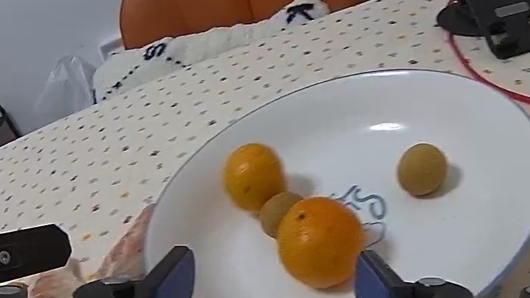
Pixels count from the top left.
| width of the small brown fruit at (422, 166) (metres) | 0.028 |
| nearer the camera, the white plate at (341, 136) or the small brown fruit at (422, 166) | small brown fruit |
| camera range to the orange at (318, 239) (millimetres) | 217 |
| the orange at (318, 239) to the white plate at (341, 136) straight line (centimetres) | 11.5 |
